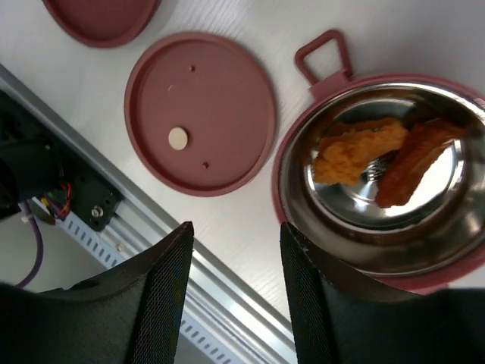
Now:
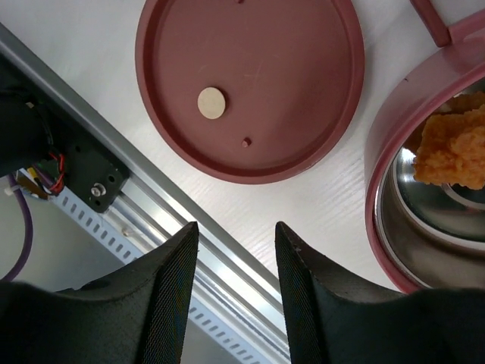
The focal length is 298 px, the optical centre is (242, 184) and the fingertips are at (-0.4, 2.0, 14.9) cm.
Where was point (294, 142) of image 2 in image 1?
[237, 163]
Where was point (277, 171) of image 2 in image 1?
[228, 185]
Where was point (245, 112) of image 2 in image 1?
[202, 144]
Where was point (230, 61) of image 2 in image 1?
[189, 109]
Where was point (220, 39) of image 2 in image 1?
[181, 95]
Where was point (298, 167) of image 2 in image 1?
[241, 181]
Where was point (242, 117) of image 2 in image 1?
[200, 148]
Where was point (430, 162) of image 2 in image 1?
[317, 168]
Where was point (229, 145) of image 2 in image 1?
[193, 169]
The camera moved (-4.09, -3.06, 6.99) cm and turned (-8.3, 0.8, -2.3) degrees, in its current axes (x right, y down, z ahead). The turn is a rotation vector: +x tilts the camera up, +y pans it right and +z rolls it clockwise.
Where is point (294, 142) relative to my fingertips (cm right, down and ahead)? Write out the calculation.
In image 1: (237, 163)
Lens distortion: small
Corrected for the turn = (237, 163) rotated by (8.3, -0.8, 2.3) degrees = (234, 119)
Disparity in x = 234 - 294 = -60 px
Pixels from centre = 234 - 242 = -8 px
Depth = (focal length * move right - pixels from centre * move ahead) / disparity = (298 * (-4.09) - (-8) * 6.99) / (-60) = (-1218.82 - (-55.92)) / (-60) = -1162.9 / (-60) = 19.4 cm
Right of the camera = (x - centre x) * depth / focal length = (294 - 242) * 19.4 / 298 = 3.4 cm
Down from the camera = (y - centre y) * depth / focal length = (142 - 184) * 19.4 / 298 = -2.7 cm
Offset = (right, down, depth) - fingertips = (3.4, -2.7, 19.4) - (-0.4, 2.0, 14.9) = (3.8, -4.7, 4.5) cm
Between the fingers? no
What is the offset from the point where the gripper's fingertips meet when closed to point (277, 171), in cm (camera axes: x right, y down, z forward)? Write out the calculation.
In image 1: (228, 185)
Lens distortion: small
Corrected for the turn = (228, 185) rotated by (8.3, -0.8, 2.3) degrees = (225, 141)
Disparity in x = 225 - 277 = -52 px
Pixels from centre = 225 - 242 = -17 px
Depth = (focal length * move right - pixels from centre * move ahead) / disparity = (298 * (-4.09) - (-17) * 6.99) / (-52) = (-1218.82 - (-118.83)) / (-52) = -1099.99 / (-52) = 21.2 cm
Right of the camera = (x - centre x) * depth / focal length = (277 - 242) * 21.2 / 298 = 2.5 cm
Down from the camera = (y - centre y) * depth / focal length = (171 - 184) * 21.2 / 298 = -0.9 cm
Offset = (right, down, depth) - fingertips = (2.5, -0.9, 21.2) - (-0.4, 2.0, 14.9) = (2.9, -2.9, 6.3) cm
Between the fingers? no
